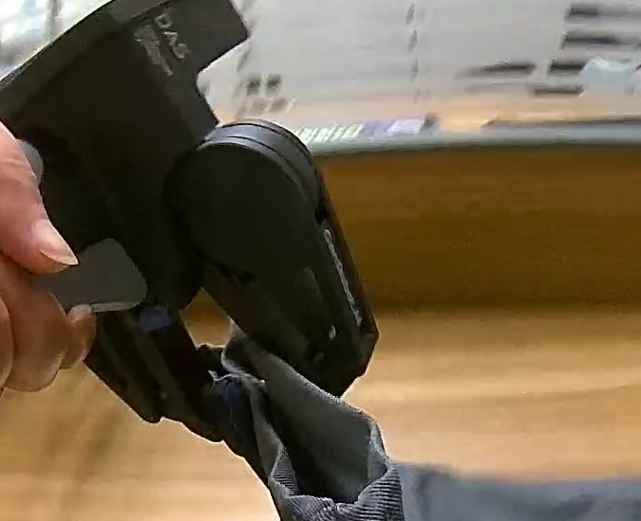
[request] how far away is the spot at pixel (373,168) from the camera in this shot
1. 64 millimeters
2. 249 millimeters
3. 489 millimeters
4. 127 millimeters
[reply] 3.
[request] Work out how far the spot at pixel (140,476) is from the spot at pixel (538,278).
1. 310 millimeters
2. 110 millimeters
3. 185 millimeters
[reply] 1.
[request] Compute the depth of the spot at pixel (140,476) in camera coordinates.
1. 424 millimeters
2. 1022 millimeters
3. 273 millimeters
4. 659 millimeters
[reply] 1.
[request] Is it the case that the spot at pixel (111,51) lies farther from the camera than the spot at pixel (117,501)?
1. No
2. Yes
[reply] 1.
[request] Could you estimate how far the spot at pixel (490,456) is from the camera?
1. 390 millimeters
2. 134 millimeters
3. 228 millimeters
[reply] 1.
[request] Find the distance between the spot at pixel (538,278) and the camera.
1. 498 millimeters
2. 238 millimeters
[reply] 1.
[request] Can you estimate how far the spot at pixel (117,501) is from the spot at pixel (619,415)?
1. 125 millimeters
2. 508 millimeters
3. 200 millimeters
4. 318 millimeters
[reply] 4.
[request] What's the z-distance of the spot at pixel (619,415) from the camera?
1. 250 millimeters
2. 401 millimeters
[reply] 2.
